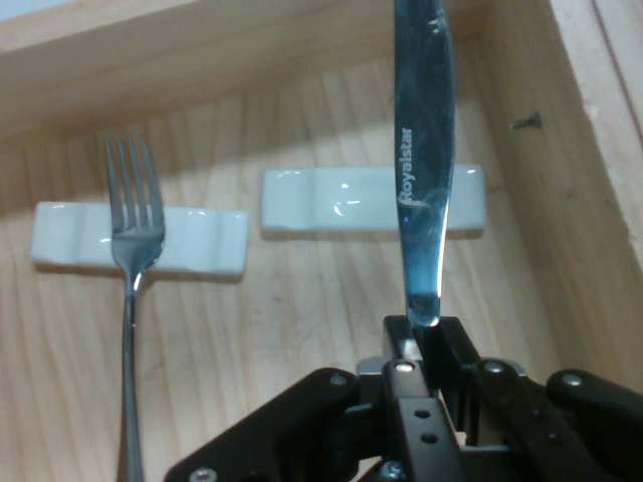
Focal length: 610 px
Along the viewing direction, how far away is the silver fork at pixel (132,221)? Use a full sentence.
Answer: Measured from the camera, the silver fork at pixel (132,221) is 32cm away.
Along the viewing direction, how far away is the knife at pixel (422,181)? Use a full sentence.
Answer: Measured from the camera, the knife at pixel (422,181) is 17cm away.
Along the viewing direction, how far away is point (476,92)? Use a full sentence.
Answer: Measured from the camera, point (476,92) is 32cm away.
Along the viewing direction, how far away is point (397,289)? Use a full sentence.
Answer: Measured from the camera, point (397,289) is 31cm away.
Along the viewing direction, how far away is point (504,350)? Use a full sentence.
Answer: Measured from the camera, point (504,350) is 30cm away.
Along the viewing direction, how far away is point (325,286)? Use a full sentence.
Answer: Measured from the camera, point (325,286) is 31cm away.
